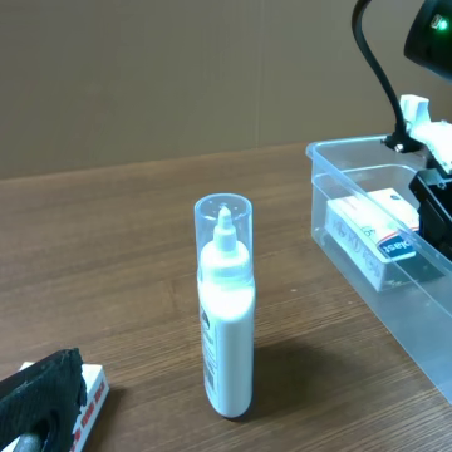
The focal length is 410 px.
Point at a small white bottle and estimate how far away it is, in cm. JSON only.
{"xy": [224, 212], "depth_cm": 20.0}
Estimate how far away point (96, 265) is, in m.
0.381
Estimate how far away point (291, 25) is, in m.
0.569
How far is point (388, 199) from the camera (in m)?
0.418
